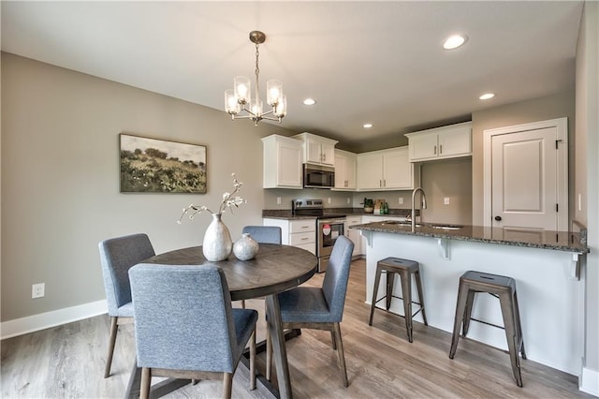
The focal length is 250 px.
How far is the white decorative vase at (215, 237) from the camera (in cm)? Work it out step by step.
Opposite edges: (217, 213), (217, 262)
Real span: about 31.2 cm
Span in the image = 262 - 213 = 49 px
Distance from the camera = focal length * real span / span in the image = 250 * 31.2 / 49 = 159.2 cm
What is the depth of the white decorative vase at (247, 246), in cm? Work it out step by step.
Opposite edges: (245, 233), (245, 261)
Real span: about 18.5 cm
Span in the image = 261 - 233 = 28 px
Distance from the camera = focal length * real span / span in the image = 250 * 18.5 / 28 = 165.2 cm
